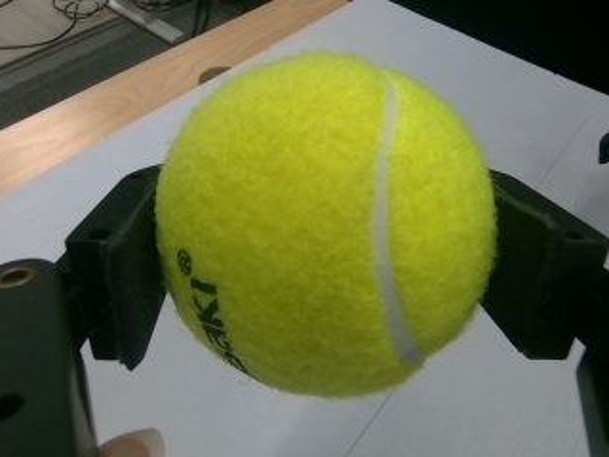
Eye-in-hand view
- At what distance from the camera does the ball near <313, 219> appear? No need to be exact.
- about 2 in
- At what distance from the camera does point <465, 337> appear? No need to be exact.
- about 11 in
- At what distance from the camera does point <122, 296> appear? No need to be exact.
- about 3 in
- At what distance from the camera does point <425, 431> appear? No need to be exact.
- about 9 in
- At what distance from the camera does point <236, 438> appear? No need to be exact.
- about 9 in
